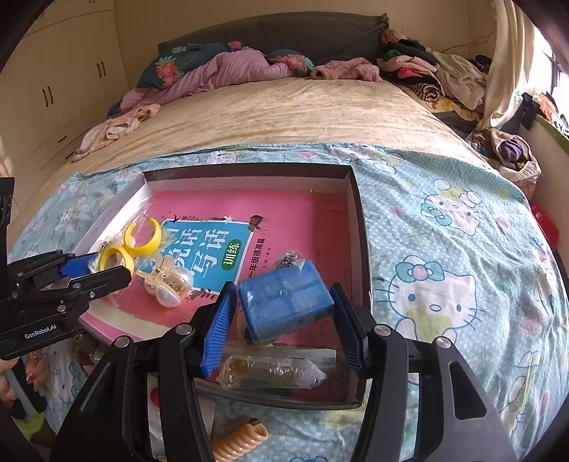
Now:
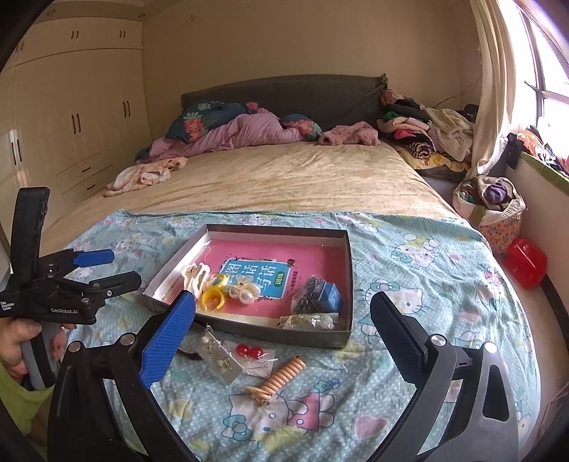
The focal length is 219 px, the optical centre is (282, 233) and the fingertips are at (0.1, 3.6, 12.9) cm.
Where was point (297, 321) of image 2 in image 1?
[245, 368]
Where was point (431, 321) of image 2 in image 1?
[488, 339]
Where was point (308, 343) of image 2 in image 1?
[272, 403]
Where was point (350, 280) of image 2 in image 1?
[361, 257]
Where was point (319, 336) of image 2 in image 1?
[293, 402]
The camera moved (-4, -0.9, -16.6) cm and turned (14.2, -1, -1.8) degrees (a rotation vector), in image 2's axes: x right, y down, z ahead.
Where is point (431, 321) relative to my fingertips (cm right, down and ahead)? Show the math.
Match in image 1: (488, 339)
Lens distortion: too large to triangulate
Depth by eye ≈ 24.2 cm
Right of the camera ≈ 21.3 cm
Down from the camera ≈ 12.6 cm
From the fingertips = (right, down, depth) − fingertips = (21.3, 12.6, 24.2) − (0.1, 3.6, 12.9) = (21.2, 9.0, 11.3) cm
If I closed now, would that point be between the fingertips? no
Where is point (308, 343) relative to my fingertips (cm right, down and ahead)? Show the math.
Match in image 1: (272, 403)
Lens distortion: too large to triangulate
Depth by eye ≈ 24.2 cm
Right of the camera ≈ 3.1 cm
Down from the camera ≈ 13.4 cm
From the fingertips = (right, down, depth) − fingertips = (3.1, 13.4, 24.2) − (0.1, 3.6, 12.9) = (3.0, 9.8, 11.3) cm
If I closed now, would that point be between the fingertips? no
